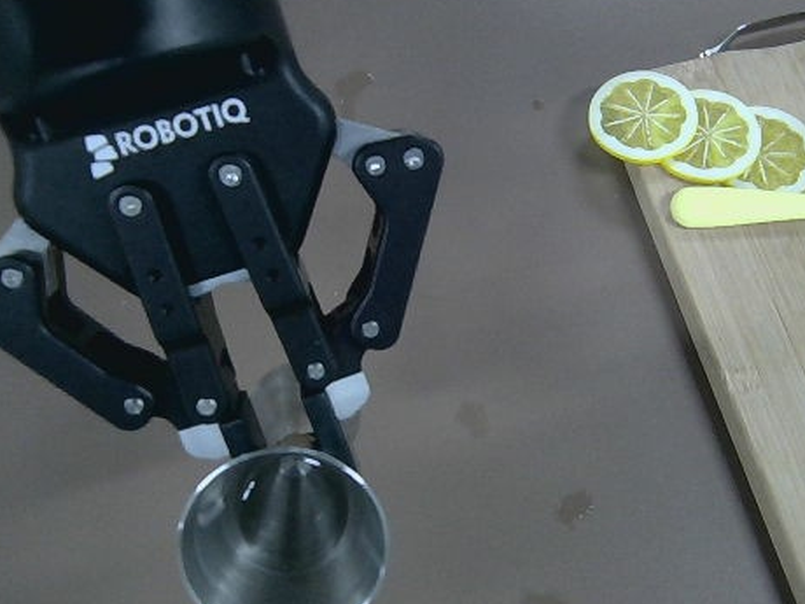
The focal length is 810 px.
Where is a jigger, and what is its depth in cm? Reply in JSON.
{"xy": [282, 529], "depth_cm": 20.7}
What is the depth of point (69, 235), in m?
0.204
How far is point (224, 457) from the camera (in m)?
0.230
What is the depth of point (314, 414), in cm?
22.8
